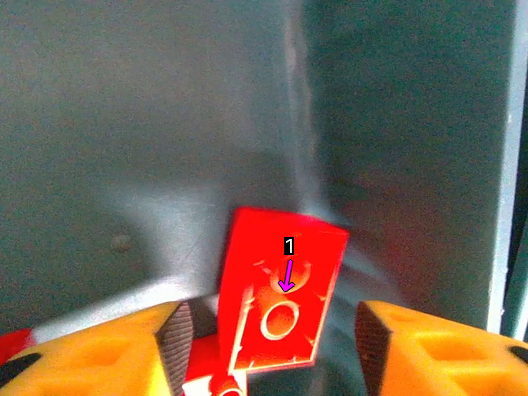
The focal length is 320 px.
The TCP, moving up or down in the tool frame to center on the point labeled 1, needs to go 0.6cm up.
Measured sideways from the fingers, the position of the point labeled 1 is 0.4cm right.
